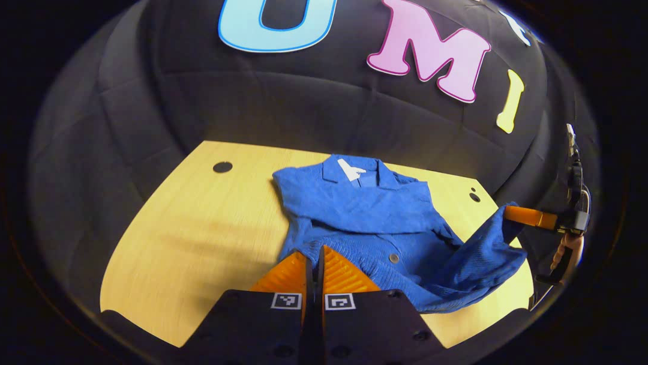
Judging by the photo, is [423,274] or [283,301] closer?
[283,301]

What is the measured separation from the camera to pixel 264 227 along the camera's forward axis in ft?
1.11

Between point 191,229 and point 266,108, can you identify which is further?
point 266,108

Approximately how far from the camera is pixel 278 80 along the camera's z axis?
43.4 cm

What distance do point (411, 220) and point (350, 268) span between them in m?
0.34

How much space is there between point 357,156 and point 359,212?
258 millimetres

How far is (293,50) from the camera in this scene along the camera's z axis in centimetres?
37.4

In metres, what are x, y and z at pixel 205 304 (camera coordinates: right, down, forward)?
(-0.173, 0.207, 0.189)

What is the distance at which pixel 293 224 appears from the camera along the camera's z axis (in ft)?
1.10

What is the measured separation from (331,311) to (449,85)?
2.076 feet

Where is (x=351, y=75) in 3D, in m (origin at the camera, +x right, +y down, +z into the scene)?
(0.078, -0.320, 0.434)

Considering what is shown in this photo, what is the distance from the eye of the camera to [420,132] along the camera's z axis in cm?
53.5

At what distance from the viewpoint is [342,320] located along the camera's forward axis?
0.06 meters

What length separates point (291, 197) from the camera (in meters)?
0.36

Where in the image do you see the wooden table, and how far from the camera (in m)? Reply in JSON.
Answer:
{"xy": [201, 226], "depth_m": 0.306}

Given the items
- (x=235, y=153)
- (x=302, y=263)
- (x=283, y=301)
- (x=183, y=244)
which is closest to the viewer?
(x=283, y=301)

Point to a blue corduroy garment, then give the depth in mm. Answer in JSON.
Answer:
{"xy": [362, 214], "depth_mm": 380}

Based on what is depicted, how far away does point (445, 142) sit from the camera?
0.56m

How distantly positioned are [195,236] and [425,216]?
503mm
